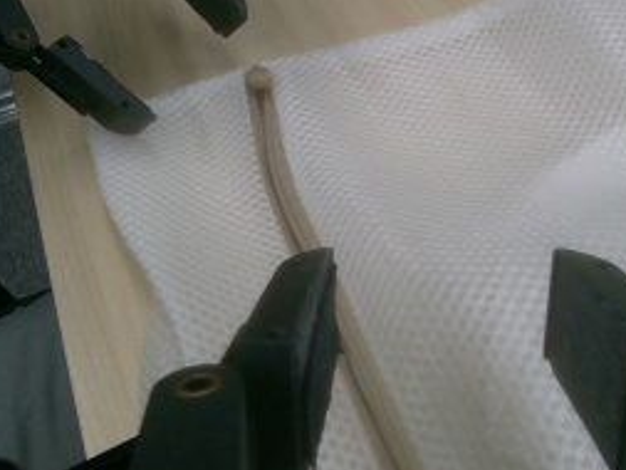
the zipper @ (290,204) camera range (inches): 8
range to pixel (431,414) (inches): 6
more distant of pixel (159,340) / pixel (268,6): pixel (268,6)
